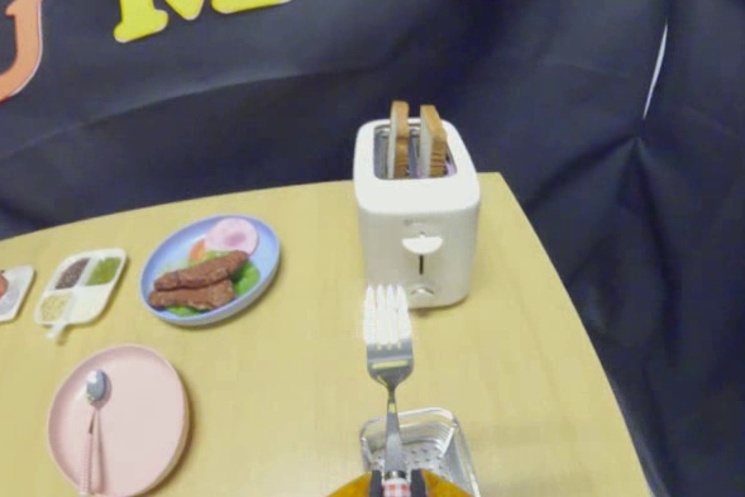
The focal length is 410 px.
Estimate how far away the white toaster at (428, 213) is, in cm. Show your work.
True size ≈ 10.9 cm
Endpoints: (359, 213), (477, 213)
Apparent size = 477 - 359 = 118 px
Distance = focal length · true size / apparent size = 410 · 10.9 / 118 = 37.9 cm
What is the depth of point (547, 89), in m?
0.66
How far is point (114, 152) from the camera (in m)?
0.60
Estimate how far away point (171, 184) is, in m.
0.70
